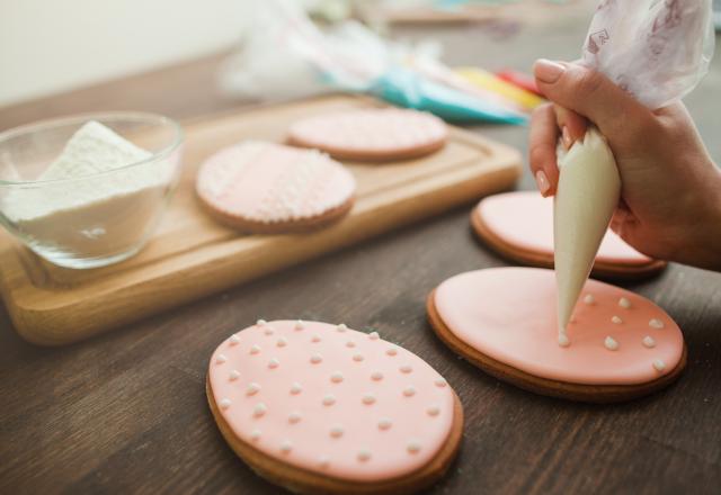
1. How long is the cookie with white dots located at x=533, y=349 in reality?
Approximately 10.2cm.
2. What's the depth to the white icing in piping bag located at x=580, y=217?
Approximately 36.2cm.
